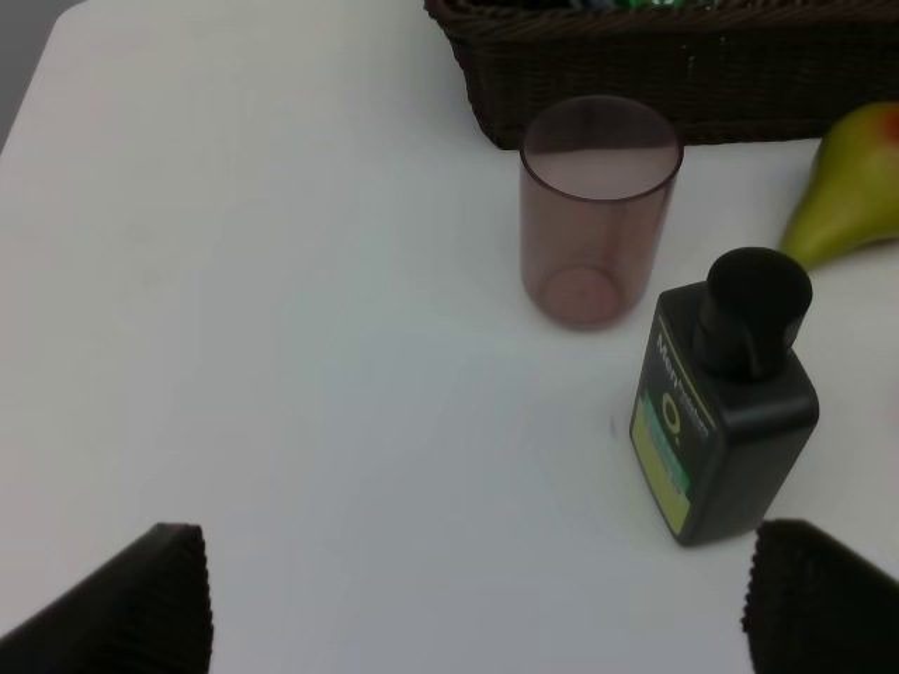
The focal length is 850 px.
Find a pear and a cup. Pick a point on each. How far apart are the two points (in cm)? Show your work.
Pear: at (850, 184), depth ≈ 39.9 cm
Cup: at (600, 211), depth ≈ 33.7 cm
Gap in the image plane ≈ 12.8 cm
Depth gap = 39.9 - 33.7 = 6.2 cm
Distance = √(gap in the image plane² + depth gap²) = √(12.8² + 6.2²) = 14.2 cm
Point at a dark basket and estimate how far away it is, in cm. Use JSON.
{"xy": [674, 72], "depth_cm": 42.8}
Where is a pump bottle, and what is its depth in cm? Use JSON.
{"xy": [724, 407], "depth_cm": 26.9}
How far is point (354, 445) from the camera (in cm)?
37.9
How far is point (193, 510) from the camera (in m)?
0.36
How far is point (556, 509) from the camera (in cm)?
36.2
